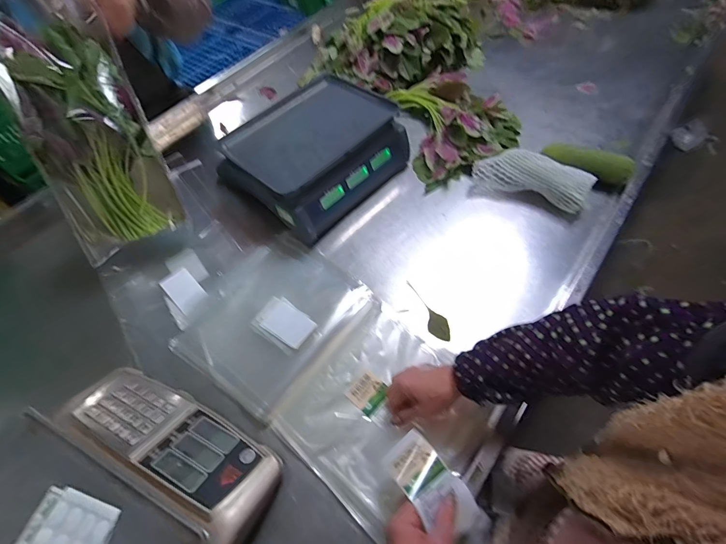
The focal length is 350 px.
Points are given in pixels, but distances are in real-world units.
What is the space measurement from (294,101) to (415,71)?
1.190 feet

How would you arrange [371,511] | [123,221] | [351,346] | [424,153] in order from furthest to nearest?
[424,153], [123,221], [351,346], [371,511]

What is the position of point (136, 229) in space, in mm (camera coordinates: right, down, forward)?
(-454, -85, 711)

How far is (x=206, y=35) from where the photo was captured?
7.606 feet

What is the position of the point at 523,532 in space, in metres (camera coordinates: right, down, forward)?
(0.211, 0.344, 0.468)

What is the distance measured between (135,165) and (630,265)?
1.89 metres

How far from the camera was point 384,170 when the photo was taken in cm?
79.0

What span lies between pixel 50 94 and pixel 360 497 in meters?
0.75

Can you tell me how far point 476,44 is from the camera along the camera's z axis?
1020 millimetres

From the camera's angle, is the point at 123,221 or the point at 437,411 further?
the point at 123,221

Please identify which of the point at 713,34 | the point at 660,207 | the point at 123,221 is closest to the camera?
the point at 123,221

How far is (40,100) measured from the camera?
0.54 meters

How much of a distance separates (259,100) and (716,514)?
3.758 feet

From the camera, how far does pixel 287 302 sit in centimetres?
65.5

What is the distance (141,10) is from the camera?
25.73 inches

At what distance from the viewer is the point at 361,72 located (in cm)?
100.5

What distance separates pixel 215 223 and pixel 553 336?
0.69 m

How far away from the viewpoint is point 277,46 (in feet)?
3.76

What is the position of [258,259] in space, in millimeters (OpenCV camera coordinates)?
(-212, -26, 720)

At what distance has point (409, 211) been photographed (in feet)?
2.50

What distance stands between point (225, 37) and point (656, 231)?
270.0 centimetres

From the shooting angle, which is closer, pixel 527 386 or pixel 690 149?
pixel 527 386

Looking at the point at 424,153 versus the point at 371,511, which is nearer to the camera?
the point at 371,511
